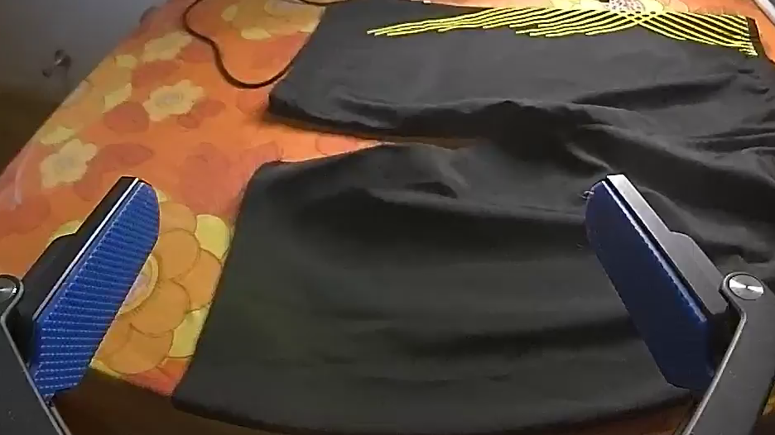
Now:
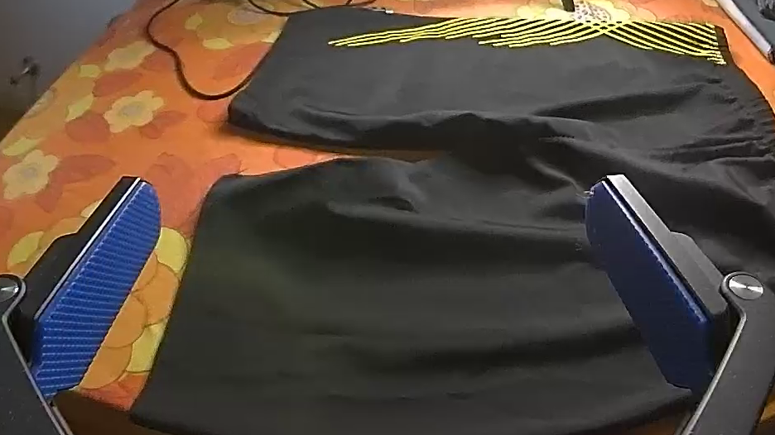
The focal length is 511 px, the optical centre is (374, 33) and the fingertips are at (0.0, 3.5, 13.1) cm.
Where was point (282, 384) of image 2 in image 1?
[325, 368]
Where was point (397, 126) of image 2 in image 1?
[436, 113]
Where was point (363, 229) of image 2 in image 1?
[405, 214]
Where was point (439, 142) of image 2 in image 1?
[478, 129]
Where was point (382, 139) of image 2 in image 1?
[422, 126]
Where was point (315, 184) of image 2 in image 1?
[357, 171]
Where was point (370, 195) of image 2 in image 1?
[411, 181]
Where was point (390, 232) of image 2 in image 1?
[431, 218]
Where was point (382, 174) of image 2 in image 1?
[424, 161]
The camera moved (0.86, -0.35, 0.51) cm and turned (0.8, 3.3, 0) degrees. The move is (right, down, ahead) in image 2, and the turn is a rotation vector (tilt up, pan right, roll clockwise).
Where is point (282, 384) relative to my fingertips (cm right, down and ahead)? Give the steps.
Match in image 1: (325, 368)
Lens distortion: too large to triangulate
Depth ≈ 21.6 cm
Right of the camera ≈ -4.7 cm
Down from the camera ≈ 18.2 cm
From the fingertips = (right, down, depth) − fingertips = (-4.7, 18.2, 21.6) − (0.0, 3.5, 13.1) = (-4.7, 14.7, 8.5) cm
Between the fingers? no
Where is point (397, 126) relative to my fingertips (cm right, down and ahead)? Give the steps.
Match in image 1: (436, 113)
Lens distortion: too large to triangulate
Depth ≈ 37.2 cm
Right of the camera = (x − centre x) × depth / focal length = (397 − 374) × 37.2 / 511 = 1.7 cm
Down from the camera = (y − centre y) × depth / focal length = (126 − 33) × 37.2 / 511 = 6.8 cm
From the fingertips = (right, down, depth) − fingertips = (1.7, 6.8, 37.2) − (0.0, 3.5, 13.1) = (1.7, 3.3, 24.1) cm
Between the fingers? no
